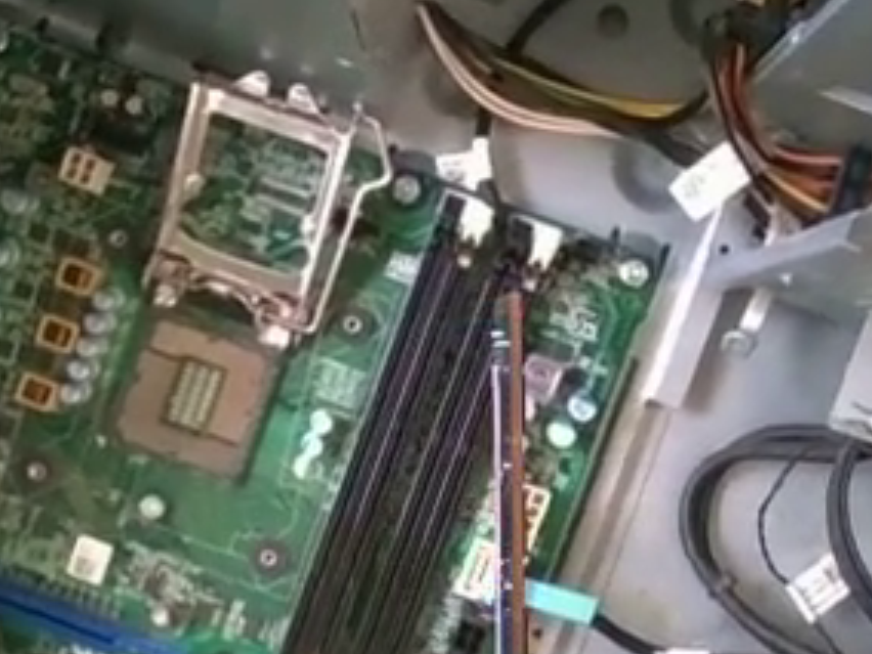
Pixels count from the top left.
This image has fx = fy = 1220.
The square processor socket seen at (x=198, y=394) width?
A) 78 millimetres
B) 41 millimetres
B
